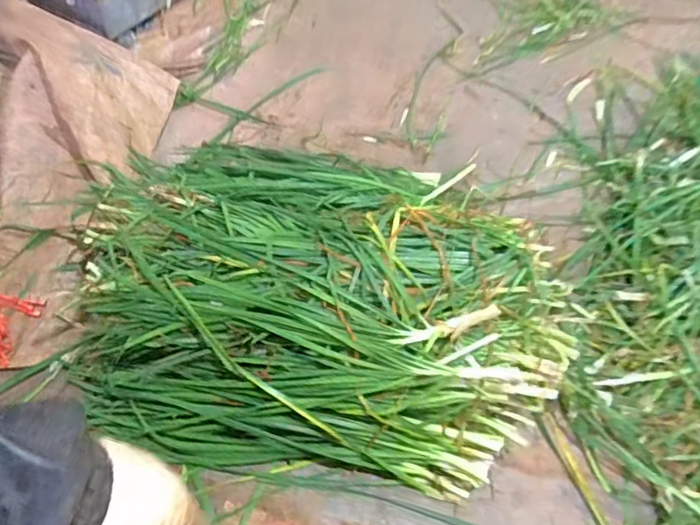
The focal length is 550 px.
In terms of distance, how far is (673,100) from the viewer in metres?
1.095

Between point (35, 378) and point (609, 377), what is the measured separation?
2.603ft

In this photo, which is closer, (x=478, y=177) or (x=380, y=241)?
(x=380, y=241)

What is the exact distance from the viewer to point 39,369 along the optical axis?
27.56 inches

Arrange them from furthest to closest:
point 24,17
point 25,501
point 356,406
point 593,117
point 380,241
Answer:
point 593,117 > point 24,17 > point 380,241 > point 356,406 > point 25,501

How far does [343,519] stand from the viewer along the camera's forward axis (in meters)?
0.672

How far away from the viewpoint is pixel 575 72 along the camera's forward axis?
111.4 centimetres

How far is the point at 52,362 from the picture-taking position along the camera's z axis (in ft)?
2.325

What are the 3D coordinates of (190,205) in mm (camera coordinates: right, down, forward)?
(-220, -78, 731)

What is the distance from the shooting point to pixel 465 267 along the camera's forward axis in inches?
28.12

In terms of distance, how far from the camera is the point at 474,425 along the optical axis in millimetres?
734

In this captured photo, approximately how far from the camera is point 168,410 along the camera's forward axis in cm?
66.3

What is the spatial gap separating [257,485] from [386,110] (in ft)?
2.272

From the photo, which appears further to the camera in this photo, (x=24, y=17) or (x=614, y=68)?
(x=614, y=68)

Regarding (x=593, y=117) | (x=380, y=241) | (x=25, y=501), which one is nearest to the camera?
(x=25, y=501)

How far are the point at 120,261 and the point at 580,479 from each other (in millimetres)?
653

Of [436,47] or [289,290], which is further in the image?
[436,47]

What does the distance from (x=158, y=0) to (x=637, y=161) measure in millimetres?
922

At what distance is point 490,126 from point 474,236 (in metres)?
0.382

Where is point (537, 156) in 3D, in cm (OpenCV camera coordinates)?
(32.2, -18.4, 100.7)

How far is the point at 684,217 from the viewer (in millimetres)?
915

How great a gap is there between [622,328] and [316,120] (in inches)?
23.40

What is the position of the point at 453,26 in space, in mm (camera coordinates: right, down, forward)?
(207, -481, 1158)
